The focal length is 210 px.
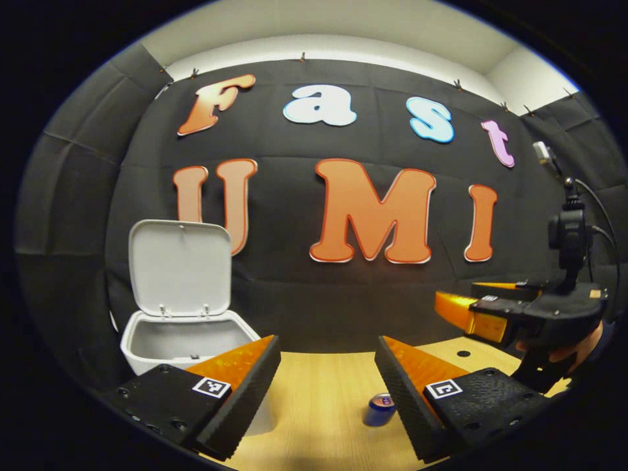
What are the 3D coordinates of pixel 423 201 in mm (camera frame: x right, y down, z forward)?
(322, -117, 552)

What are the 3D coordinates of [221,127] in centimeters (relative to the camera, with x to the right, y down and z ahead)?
(-32.5, -42.4, 58.4)

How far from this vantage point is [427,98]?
21.68 inches

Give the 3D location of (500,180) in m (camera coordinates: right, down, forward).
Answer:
(0.706, -0.245, 0.538)

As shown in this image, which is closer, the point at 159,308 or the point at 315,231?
the point at 159,308

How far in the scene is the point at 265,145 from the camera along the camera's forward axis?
575mm

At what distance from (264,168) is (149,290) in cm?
46.7

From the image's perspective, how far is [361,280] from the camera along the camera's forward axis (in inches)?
22.96

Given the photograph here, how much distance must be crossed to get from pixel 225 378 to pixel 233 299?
0.58m

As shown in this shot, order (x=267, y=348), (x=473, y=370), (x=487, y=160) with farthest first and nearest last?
1. (x=487, y=160)
2. (x=473, y=370)
3. (x=267, y=348)

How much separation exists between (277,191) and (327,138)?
23.7 centimetres

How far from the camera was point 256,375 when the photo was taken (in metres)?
0.09

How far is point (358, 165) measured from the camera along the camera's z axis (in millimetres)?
549

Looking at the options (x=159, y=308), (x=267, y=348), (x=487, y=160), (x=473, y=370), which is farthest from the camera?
(x=487, y=160)

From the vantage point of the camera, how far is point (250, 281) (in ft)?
1.94

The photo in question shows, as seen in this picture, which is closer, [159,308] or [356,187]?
[159,308]

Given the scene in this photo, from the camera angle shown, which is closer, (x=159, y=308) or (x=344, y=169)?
(x=159, y=308)

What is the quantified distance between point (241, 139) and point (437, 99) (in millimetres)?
758

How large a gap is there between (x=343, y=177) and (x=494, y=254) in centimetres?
63.4

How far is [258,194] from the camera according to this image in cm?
57.3

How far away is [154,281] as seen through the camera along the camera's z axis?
30.4cm

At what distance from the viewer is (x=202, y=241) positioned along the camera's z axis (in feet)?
1.20

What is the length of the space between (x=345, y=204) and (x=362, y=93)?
0.48 metres
